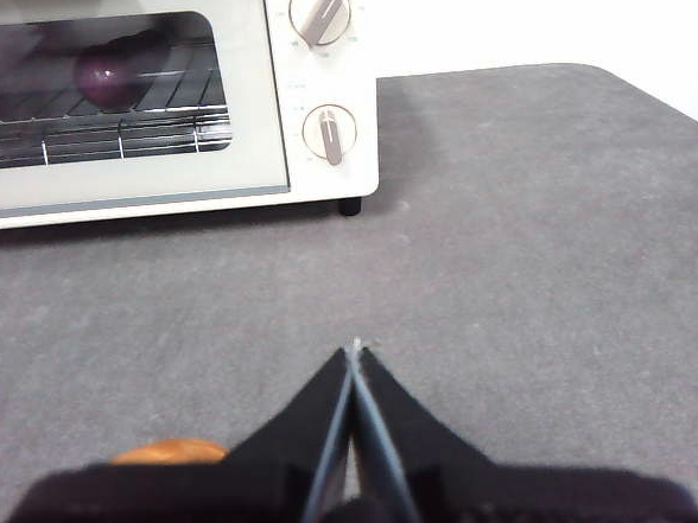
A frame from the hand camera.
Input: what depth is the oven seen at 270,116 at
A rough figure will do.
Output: 36 centimeters.
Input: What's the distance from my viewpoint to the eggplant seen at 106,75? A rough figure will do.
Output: 33 centimeters.
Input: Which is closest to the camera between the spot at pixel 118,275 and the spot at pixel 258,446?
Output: The spot at pixel 258,446.
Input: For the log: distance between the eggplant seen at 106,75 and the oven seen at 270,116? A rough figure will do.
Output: 10 centimeters.
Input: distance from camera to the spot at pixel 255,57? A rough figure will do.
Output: 33 centimeters.
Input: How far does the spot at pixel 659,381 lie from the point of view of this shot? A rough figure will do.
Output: 27 centimeters.
